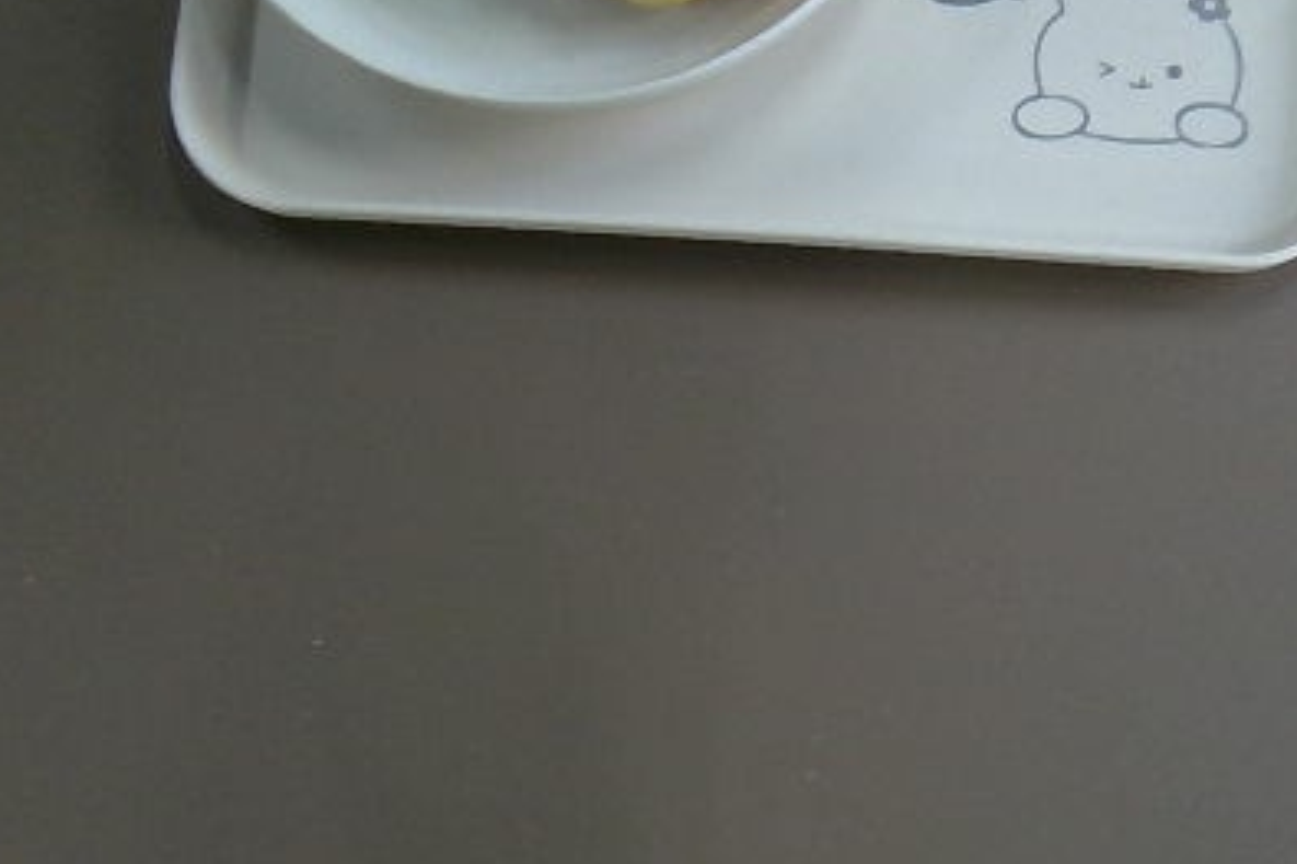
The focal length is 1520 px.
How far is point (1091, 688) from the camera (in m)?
0.38
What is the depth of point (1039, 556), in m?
0.38
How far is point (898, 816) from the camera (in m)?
0.37
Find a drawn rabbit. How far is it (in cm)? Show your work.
Pixel: (1134, 47)
Endpoints: (1045, 27), (1232, 34)
Size in the image = sqrt((1232 - 1045)^2 + (34 - 27)^2) = 187 px
True size: about 4.8 cm
Distance = focal length * true size / size in the image = 1520 * 4.8 / 187 = 39.0 cm
